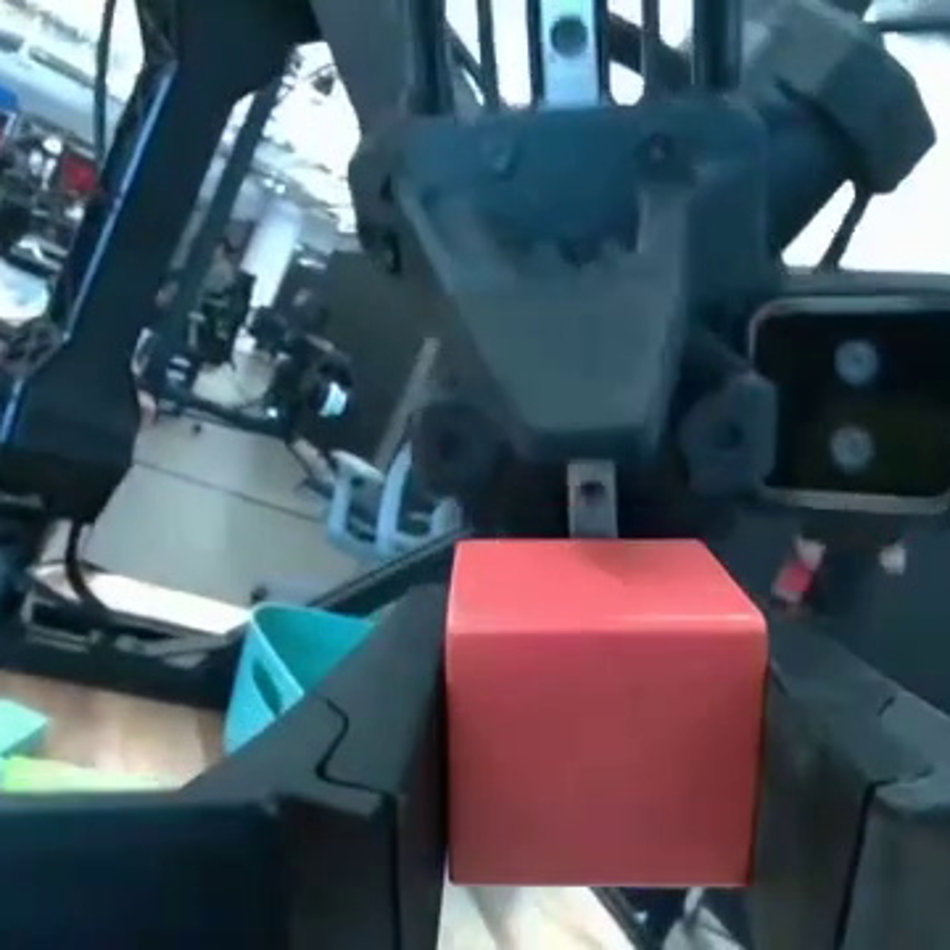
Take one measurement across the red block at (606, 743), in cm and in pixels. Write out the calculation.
True size ≈ 3.7 cm
Endpoints: (606, 539), (606, 885)
Size in pixels = 885 − 539 = 346 px
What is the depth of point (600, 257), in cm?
13.4
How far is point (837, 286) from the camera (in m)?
0.177
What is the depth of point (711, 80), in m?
0.143
